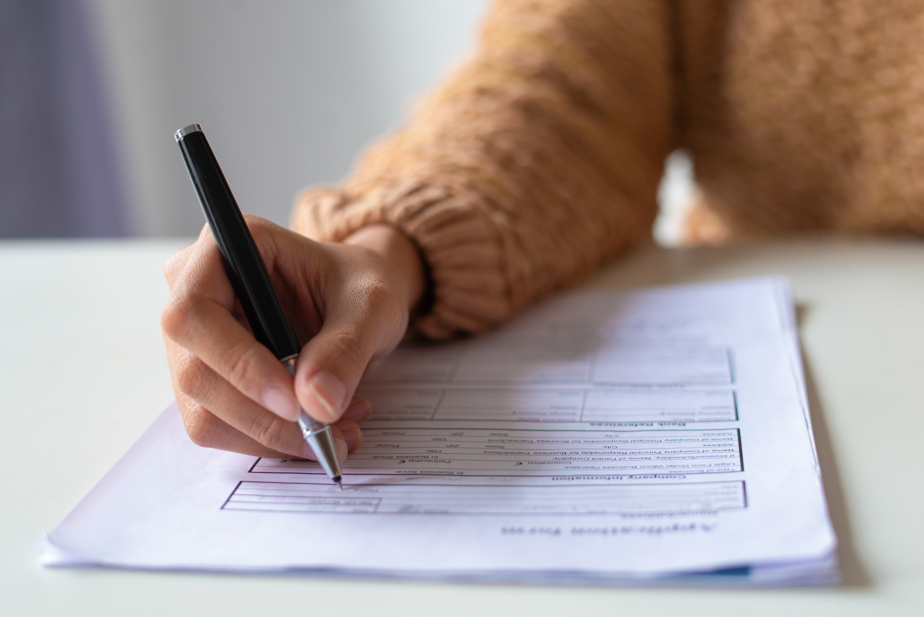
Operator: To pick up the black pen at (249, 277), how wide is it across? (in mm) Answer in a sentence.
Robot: It's about 11 mm across.
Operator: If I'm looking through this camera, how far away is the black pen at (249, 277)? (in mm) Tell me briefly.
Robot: Around 295 mm.
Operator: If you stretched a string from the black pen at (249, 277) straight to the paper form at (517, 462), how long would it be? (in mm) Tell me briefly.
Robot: Estimated: 93 mm.
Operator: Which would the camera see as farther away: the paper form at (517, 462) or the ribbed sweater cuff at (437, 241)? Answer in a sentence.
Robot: The ribbed sweater cuff lies farther out.
